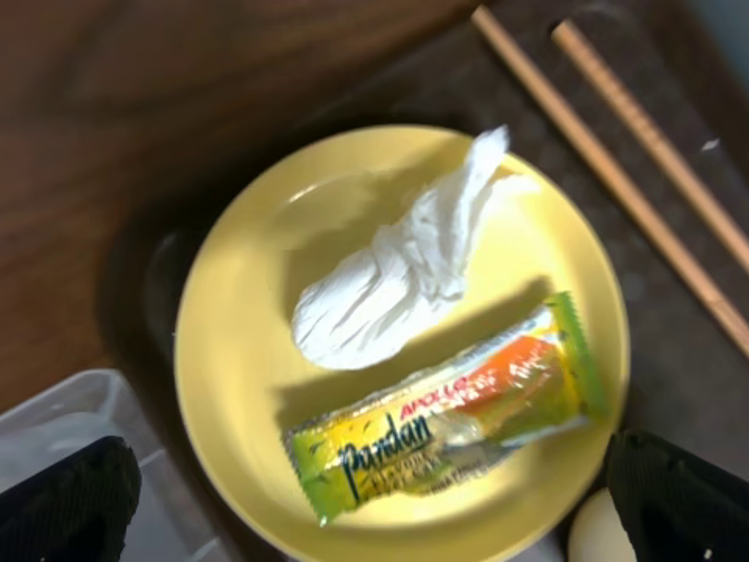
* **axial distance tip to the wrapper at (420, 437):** 3.7 inches
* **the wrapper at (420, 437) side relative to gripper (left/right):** Right
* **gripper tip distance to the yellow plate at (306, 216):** 5.6 inches
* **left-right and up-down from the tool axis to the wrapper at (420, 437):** 0.9 inches to the right; 3.3 inches down
